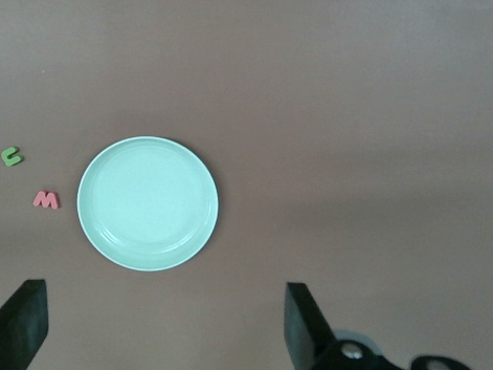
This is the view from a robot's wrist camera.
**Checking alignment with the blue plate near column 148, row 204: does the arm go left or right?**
Left.

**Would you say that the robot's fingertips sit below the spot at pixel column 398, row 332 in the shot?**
No.

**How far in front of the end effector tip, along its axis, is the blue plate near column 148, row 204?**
0.421 meters.

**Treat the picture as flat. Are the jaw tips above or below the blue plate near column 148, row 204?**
Below.

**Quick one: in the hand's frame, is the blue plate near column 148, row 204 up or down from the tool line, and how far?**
0.078 meters down.

